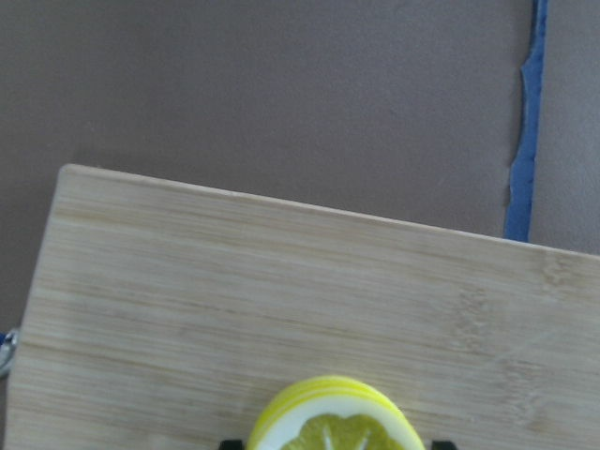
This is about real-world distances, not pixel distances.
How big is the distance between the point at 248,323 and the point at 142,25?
0.435 ft

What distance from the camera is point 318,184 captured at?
17.6 centimetres

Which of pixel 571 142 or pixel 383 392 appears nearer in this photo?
pixel 383 392

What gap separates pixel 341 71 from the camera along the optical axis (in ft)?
0.598

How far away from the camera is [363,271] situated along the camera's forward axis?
0.156 meters

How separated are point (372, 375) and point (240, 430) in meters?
0.049

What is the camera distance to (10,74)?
0.591 feet

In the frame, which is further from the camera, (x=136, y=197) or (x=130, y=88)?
(x=130, y=88)

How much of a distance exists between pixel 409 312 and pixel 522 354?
0.043m

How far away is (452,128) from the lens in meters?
0.180

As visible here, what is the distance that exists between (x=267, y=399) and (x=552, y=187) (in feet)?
0.459

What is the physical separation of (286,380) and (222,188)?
0.254 feet

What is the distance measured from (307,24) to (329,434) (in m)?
0.158

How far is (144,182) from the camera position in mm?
158

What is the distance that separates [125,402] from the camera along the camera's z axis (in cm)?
14.9

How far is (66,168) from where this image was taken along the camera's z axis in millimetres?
159

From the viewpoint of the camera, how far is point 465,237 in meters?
0.159

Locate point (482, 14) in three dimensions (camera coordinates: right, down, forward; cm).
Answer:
(7.8, -9.0, 18.7)

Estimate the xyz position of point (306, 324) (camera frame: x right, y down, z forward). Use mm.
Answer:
(2, 36, 154)

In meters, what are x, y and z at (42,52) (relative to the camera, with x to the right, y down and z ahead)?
(-0.109, -0.072, 0.182)

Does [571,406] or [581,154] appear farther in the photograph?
[581,154]
